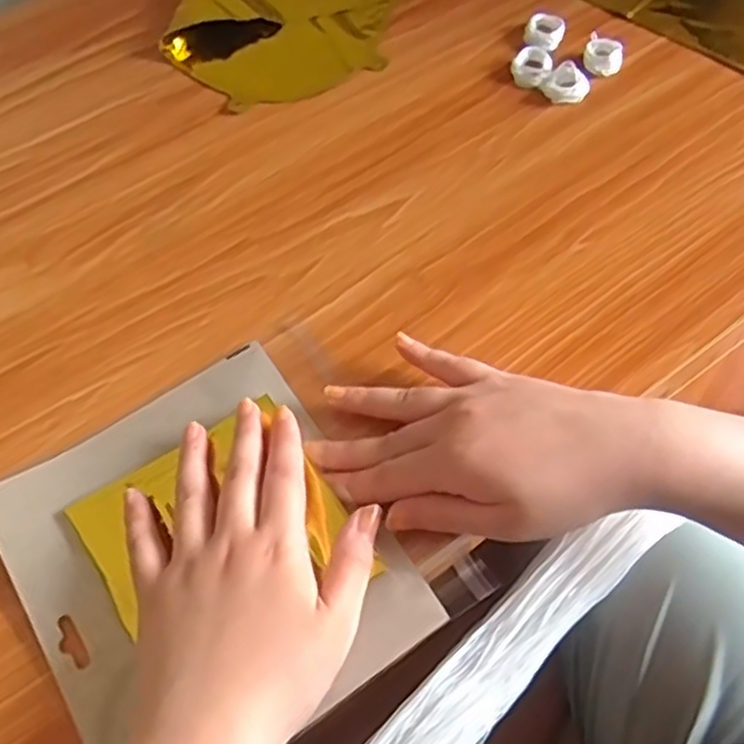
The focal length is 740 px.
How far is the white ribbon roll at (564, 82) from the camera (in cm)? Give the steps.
Edge pixels: (550, 102), (581, 70)
Real span ≈ 3.2 cm
Span in the image = sqrt((581 - 550)^2 + (102 - 70)^2) = 45 px
Distance from the camera = focal length * real span / span in the image = 740 * 3.2 / 45 = 52.6 cm
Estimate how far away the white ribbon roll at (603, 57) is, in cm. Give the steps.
Edge pixels: (595, 32), (595, 77)
Real span ≈ 3.3 cm
Span in the image = 77 - 32 = 45 px
Distance from the camera = focal length * real span / span in the image = 740 * 3.3 / 45 = 54.3 cm
